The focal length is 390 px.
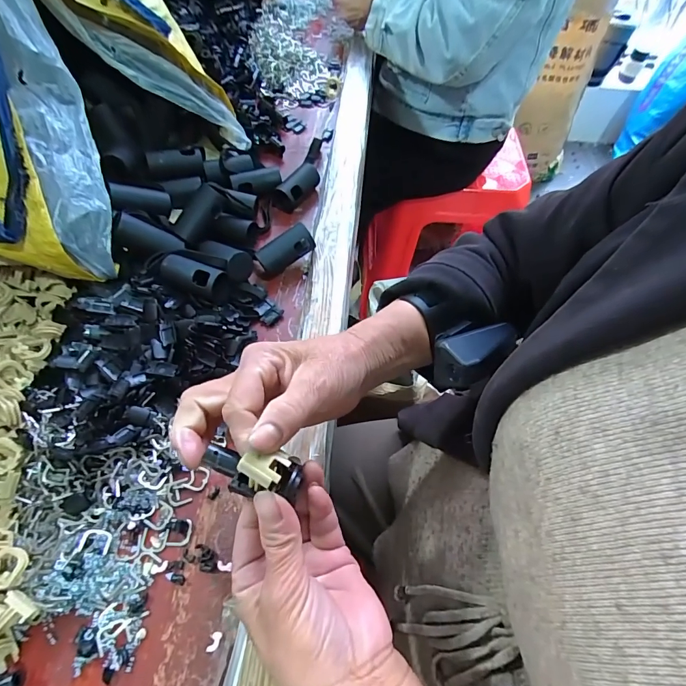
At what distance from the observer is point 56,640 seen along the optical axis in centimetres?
24.9

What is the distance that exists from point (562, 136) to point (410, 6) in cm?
128.0

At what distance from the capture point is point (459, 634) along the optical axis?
0.22m

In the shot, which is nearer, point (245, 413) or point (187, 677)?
point (245, 413)

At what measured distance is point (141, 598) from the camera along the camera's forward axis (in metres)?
0.26

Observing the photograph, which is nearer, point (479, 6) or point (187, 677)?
point (187, 677)

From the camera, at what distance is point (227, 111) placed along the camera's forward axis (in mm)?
498

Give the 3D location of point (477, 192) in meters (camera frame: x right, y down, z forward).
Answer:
(0.293, -0.324, 0.855)

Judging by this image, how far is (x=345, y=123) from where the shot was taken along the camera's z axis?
573 mm

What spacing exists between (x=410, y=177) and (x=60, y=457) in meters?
0.73

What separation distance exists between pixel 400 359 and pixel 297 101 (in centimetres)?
54.3

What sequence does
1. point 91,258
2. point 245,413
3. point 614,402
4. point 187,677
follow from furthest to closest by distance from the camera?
1. point 91,258
2. point 187,677
3. point 245,413
4. point 614,402

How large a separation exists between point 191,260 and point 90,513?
0.761ft

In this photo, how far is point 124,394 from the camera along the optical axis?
319mm

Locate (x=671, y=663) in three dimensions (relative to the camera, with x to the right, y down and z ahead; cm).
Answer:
(8.9, 8.7, 10.0)

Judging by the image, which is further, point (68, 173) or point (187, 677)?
point (68, 173)

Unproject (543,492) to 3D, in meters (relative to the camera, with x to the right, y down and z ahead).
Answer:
(0.078, 0.058, 0.146)

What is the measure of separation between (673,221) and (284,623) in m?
0.23

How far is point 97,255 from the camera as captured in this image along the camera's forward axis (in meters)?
0.35

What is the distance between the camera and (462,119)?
2.225ft

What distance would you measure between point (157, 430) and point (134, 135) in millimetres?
387

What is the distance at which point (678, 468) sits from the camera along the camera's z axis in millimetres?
117

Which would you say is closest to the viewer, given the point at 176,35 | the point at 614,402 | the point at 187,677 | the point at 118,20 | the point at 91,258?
the point at 614,402
